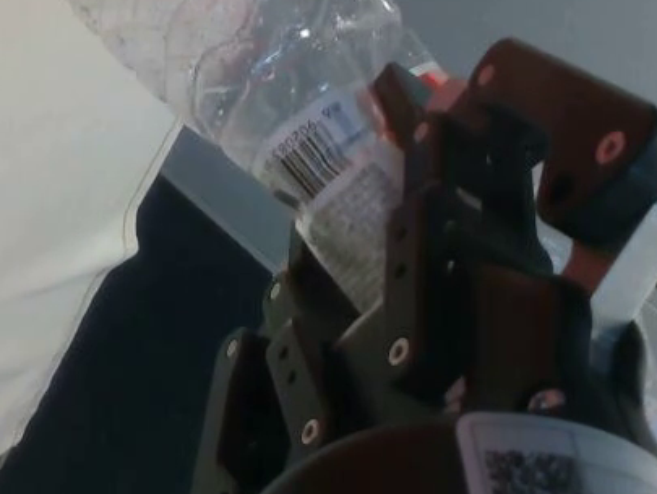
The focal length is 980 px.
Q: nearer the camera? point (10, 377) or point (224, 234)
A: point (10, 377)
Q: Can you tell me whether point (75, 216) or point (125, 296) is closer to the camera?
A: point (75, 216)
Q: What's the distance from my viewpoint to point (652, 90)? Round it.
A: 117 cm
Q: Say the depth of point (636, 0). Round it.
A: 113 cm
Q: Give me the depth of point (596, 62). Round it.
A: 119 cm
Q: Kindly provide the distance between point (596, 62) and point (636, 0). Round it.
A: 8 cm
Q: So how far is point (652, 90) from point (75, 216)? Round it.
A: 72 cm
